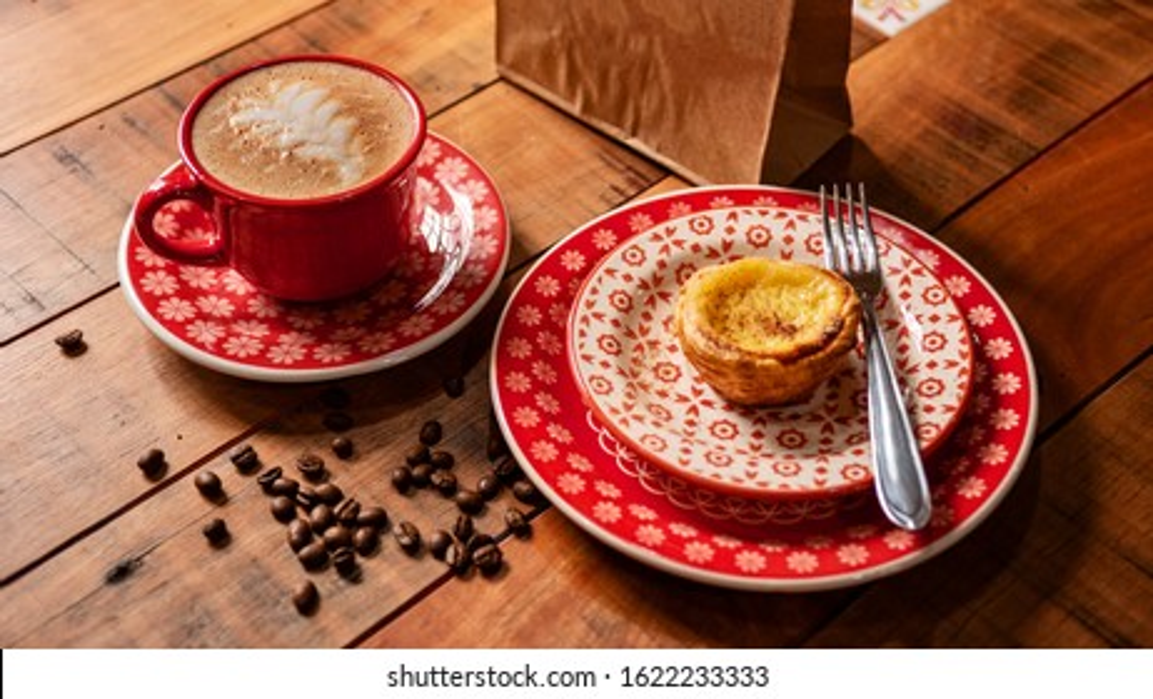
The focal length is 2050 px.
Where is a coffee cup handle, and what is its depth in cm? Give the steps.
Pixel: (178, 193)
Edge pixels: (155, 180), (205, 263)
Apparent span = √((205 - 155)² + (263 - 180)²) = 97 px
Actual span ≈ 3.7 cm
Distance from the camera = focal length · actual span / apparent span = 2050 · 3.7 / 97 = 78.2 cm
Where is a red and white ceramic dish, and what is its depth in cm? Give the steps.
Pixel: (729, 518)
Edge pixels: (495, 398), (1024, 463)
Apparent span = √((1024 - 495)² + (463 - 398)²) = 533 px
Actual span ≈ 19.5 cm
Distance from the camera = focal length · actual span / apparent span = 2050 · 19.5 / 533 = 75.0 cm
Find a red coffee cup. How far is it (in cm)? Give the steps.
Pixel: (295, 175)
Edge pixels: (138, 233), (425, 128)
Apparent span = √((425 - 138)² + (233 - 128)²) = 306 px
Actual span ≈ 11.9 cm
Distance from the camera = focal length · actual span / apparent span = 2050 · 11.9 / 306 = 79.7 cm
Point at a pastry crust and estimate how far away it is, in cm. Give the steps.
Pixel: (767, 328)
Edge pixels: (675, 328), (854, 328)
Apparent span = 854 - 675 = 179 px
Actual span ≈ 6.8 cm
Distance from the camera = focal length · actual span / apparent span = 2050 · 6.8 / 179 = 77.9 cm
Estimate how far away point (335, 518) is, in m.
0.751
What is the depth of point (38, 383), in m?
0.796
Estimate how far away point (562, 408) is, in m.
0.781
